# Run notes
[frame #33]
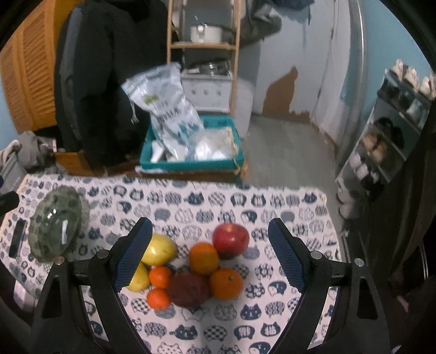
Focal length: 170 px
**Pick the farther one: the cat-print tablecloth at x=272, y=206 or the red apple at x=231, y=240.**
cat-print tablecloth

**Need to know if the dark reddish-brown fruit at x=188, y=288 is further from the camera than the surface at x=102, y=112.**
No

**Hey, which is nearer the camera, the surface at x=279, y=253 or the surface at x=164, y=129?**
surface at x=279, y=253

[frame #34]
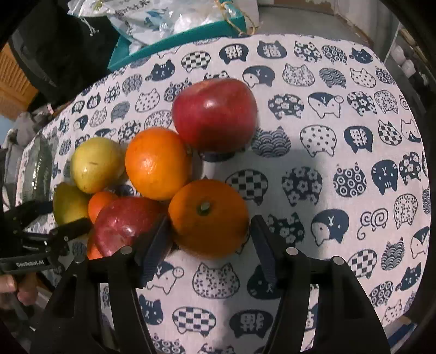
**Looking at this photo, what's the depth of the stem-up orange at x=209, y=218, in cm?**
10.3

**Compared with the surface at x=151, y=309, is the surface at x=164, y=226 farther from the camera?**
No

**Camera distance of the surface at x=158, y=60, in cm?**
20.2

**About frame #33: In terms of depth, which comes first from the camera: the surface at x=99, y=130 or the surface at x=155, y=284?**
surface at x=155, y=284

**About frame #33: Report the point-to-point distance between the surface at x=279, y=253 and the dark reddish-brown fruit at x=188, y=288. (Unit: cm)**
20.4

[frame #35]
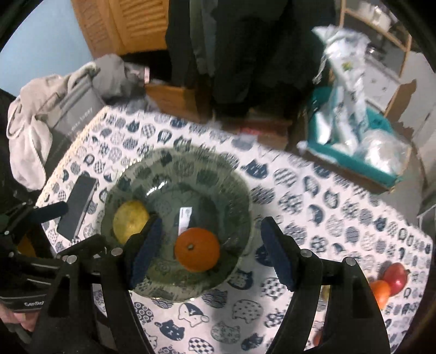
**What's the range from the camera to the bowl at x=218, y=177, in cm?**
29.5

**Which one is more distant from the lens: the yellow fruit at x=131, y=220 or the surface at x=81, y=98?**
surface at x=81, y=98

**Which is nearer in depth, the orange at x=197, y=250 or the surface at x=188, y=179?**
orange at x=197, y=250

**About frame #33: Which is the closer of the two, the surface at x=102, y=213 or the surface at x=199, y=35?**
surface at x=102, y=213

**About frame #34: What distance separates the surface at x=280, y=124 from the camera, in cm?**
15.8

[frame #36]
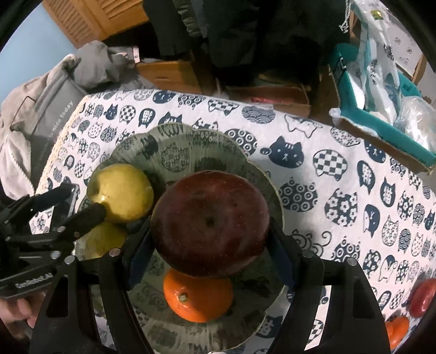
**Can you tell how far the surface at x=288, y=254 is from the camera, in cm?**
7.2

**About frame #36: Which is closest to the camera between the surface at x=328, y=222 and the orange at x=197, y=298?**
orange at x=197, y=298

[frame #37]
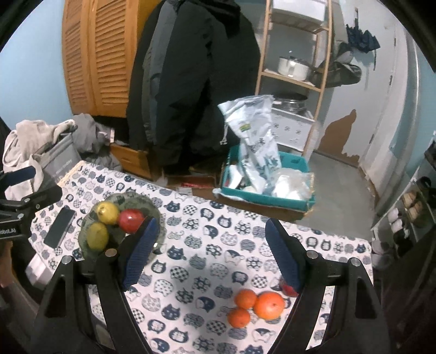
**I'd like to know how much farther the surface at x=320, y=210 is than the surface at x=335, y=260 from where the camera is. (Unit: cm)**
59.8

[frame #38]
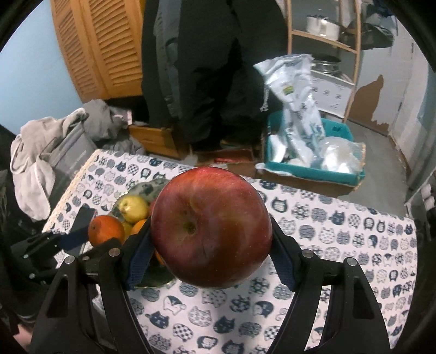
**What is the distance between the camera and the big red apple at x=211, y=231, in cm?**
7.9

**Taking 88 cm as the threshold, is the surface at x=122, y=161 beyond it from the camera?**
No

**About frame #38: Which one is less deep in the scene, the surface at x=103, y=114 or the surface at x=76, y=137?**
surface at x=76, y=137

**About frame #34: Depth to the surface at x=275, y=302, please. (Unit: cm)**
11.1

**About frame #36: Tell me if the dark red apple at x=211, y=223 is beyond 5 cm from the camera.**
Yes

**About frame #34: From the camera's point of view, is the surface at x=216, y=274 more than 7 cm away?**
Yes

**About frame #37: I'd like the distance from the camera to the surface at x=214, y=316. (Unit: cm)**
25.9

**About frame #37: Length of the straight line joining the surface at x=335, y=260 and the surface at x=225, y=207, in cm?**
37.2

